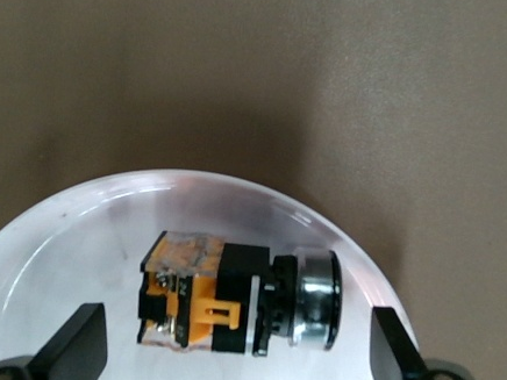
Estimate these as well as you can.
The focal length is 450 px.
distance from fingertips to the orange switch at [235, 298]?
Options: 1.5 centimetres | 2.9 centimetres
2.9 centimetres
